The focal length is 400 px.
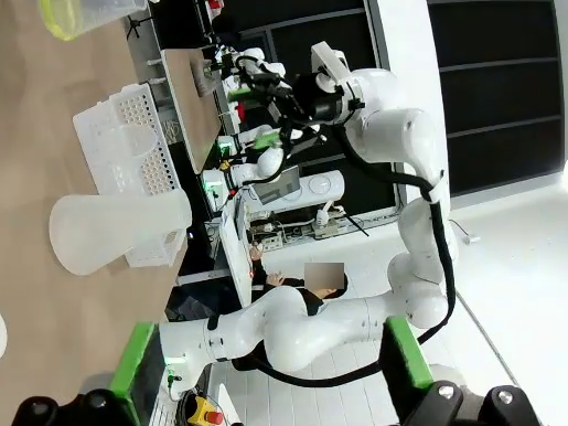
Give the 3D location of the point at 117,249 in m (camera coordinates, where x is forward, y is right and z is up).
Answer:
(0.439, -0.195, -0.043)

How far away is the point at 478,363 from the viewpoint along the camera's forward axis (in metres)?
2.868

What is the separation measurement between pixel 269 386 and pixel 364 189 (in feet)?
9.505

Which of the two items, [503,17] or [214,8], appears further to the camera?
[503,17]

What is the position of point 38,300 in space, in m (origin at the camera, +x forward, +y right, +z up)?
(0.365, -0.264, -0.094)

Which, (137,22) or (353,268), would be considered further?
(353,268)

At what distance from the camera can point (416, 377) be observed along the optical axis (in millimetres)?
102

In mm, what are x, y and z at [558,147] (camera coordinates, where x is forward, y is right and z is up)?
(4992, 4162, 1000)

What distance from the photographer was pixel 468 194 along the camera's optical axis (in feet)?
16.619

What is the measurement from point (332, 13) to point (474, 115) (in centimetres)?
221.6

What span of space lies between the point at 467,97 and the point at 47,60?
5.014 meters

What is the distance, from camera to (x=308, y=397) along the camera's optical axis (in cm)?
305.8

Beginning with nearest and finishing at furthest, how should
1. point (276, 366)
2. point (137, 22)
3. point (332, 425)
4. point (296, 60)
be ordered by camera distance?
point (276, 366) < point (332, 425) < point (137, 22) < point (296, 60)

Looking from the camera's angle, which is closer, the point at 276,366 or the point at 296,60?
the point at 276,366

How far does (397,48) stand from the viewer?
4.112 m

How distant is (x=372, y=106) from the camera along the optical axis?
2.217 feet

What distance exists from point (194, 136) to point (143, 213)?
155.8 cm

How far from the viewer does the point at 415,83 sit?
14.132ft

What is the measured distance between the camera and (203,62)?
258.1 cm

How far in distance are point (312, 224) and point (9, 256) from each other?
4711mm

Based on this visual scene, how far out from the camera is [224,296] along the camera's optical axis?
2644mm

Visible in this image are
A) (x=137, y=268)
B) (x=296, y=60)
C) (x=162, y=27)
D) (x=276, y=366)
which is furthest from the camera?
(x=296, y=60)

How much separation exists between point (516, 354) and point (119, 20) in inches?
136.58
